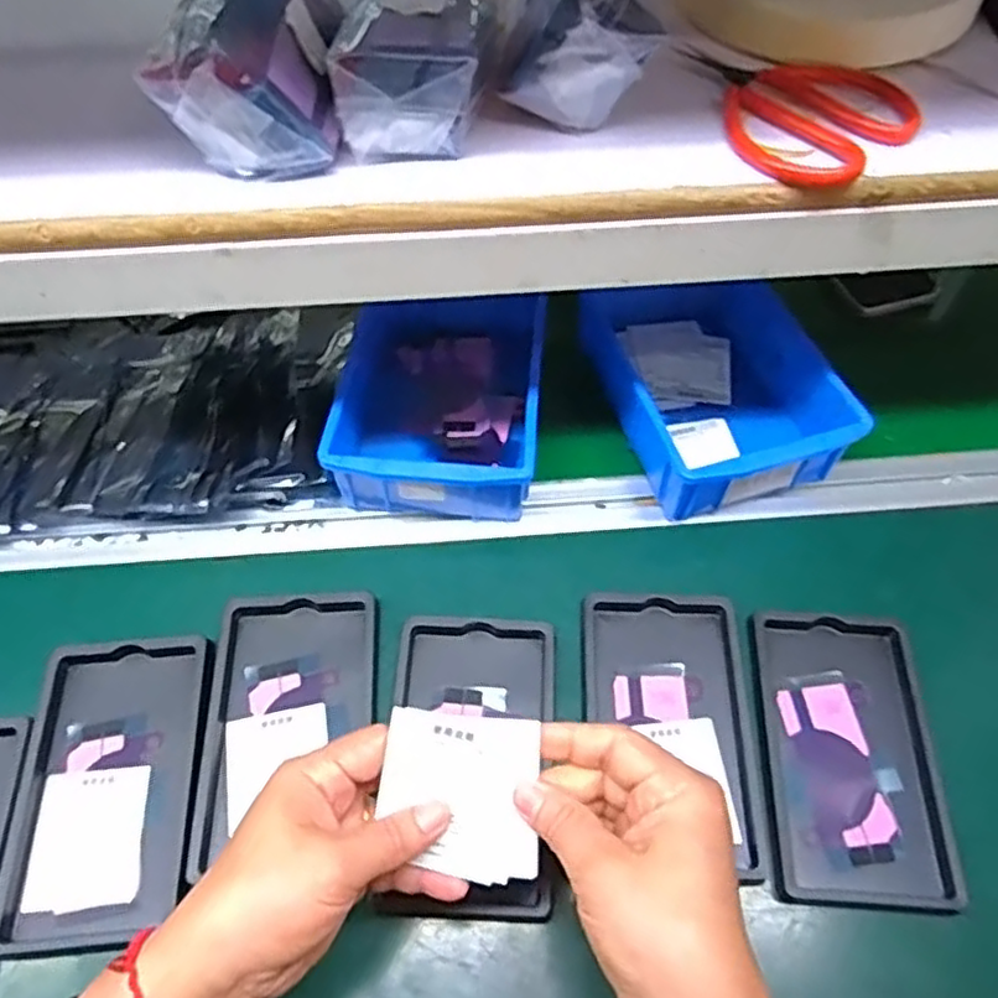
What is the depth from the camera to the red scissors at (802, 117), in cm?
39.2
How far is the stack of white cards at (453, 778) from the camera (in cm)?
34.5
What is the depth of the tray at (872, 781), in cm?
45.1
